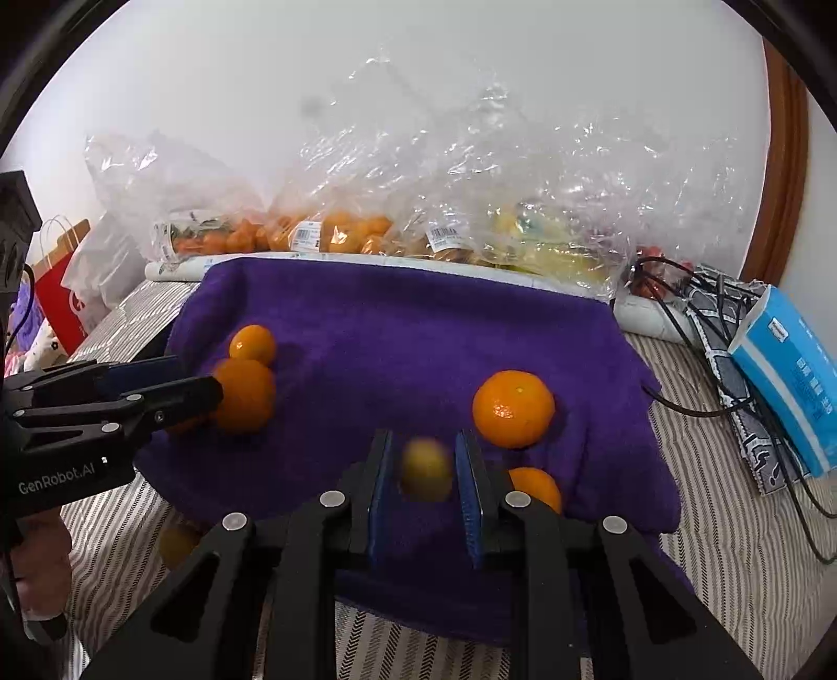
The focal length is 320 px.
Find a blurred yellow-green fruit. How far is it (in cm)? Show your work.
Pixel: (427, 469)
Edge pixels: (401, 470), (451, 470)
Size in pixels = 451 − 401 = 50 px
Physical size ≈ 1.7 cm
Depth = focal length × physical size ÷ size in pixels = 320 × 1.7 ÷ 50 = 10.9 cm
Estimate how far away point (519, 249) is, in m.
0.25
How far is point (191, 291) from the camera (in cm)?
31.7
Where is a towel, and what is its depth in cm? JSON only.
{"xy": [418, 325], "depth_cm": 23.6}
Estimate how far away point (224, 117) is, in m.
0.31
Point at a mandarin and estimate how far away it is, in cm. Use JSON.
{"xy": [513, 408], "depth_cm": 14.7}
